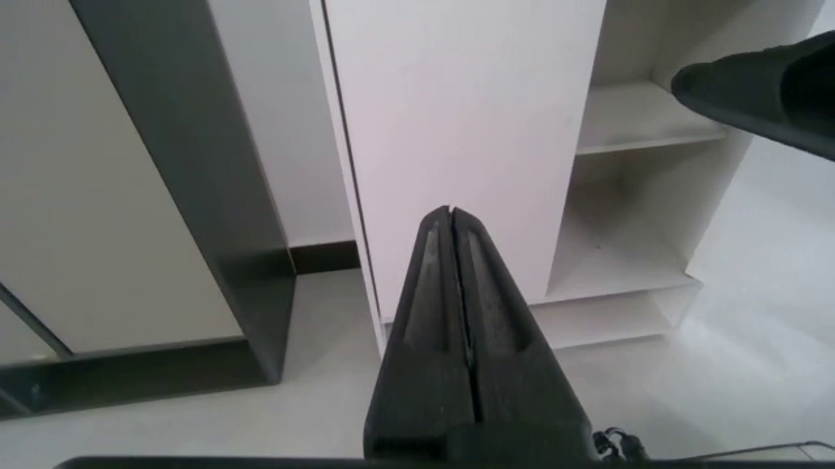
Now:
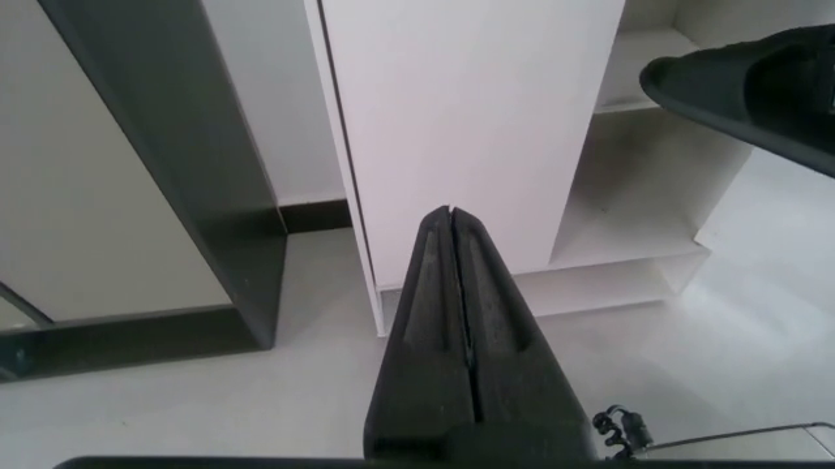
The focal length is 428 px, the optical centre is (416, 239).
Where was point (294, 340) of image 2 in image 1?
[300, 376]
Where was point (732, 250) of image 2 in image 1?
[721, 281]
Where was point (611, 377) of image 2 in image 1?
[614, 410]
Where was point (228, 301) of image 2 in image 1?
[240, 332]
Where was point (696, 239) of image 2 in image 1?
[686, 271]
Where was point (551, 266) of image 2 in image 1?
[549, 298]
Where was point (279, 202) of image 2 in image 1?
[290, 244]
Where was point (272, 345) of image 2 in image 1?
[279, 380]
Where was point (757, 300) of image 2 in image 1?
[755, 334]
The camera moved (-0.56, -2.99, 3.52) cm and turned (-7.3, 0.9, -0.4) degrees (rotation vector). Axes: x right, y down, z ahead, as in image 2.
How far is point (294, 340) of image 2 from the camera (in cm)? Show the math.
Match in image 1: (300, 376)
Lens distortion: small
Corrected for the turn = (300, 376) rotated by (7.3, -0.9, 0.4) degrees = (296, 318)
Disparity in y = 318 - 340 = -22 px
Pixels from centre = 318 - 239 = 79 px
Depth = (focal length · move down - pixels from centre · move ahead) / disparity = (428 · (-2.99) - 79 · 3.52) / (-22) = (-1279.72 - 278.08) / (-22) = -1557.8 / (-22) = 70.8 cm
